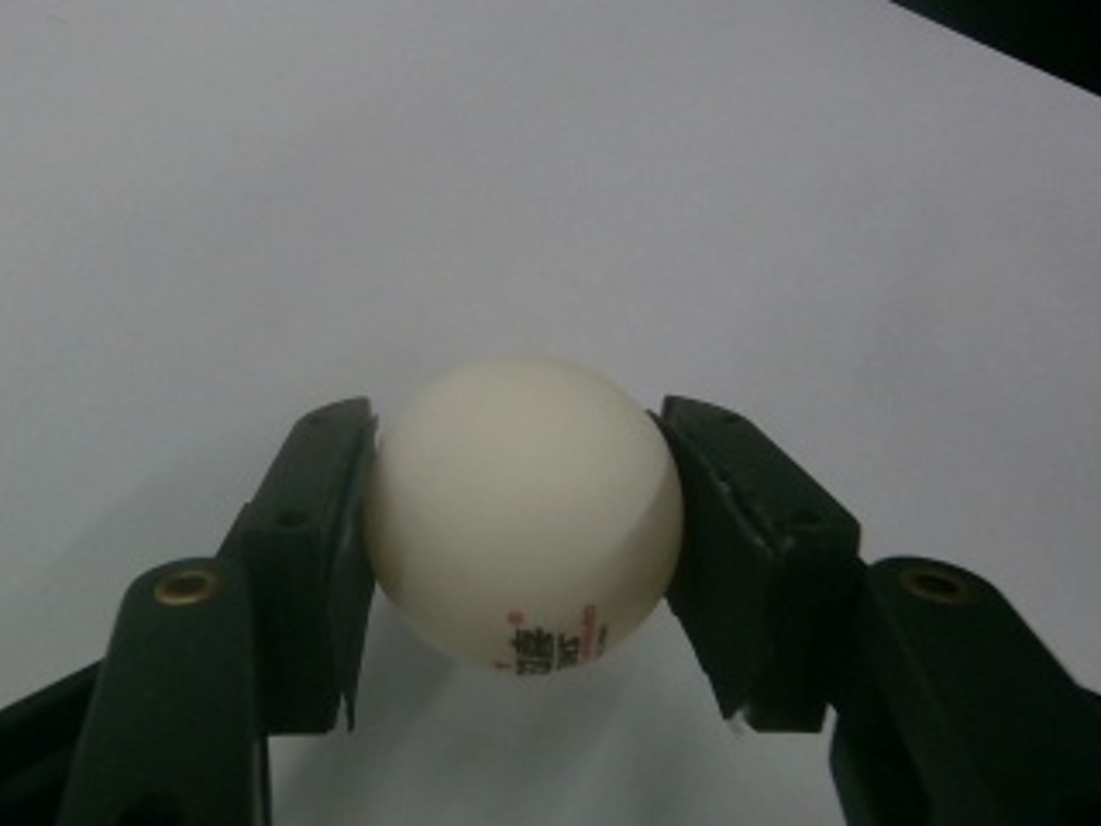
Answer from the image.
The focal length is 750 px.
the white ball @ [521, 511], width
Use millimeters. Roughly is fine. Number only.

33

